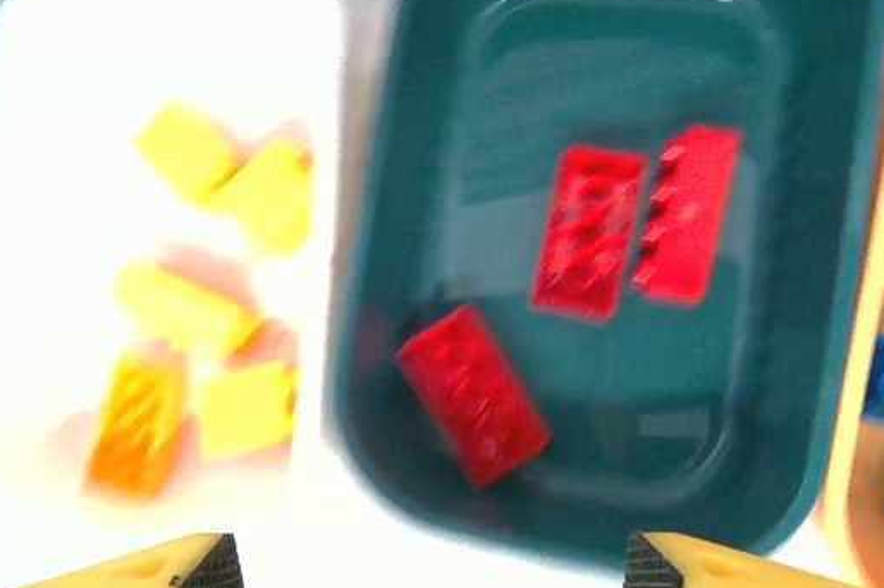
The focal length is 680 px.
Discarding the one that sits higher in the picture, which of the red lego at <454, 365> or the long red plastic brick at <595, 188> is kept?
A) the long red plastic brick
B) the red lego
B

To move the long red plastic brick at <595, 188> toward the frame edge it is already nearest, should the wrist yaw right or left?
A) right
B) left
B

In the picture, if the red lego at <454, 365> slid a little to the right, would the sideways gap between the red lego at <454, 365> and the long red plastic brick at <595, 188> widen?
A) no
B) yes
A

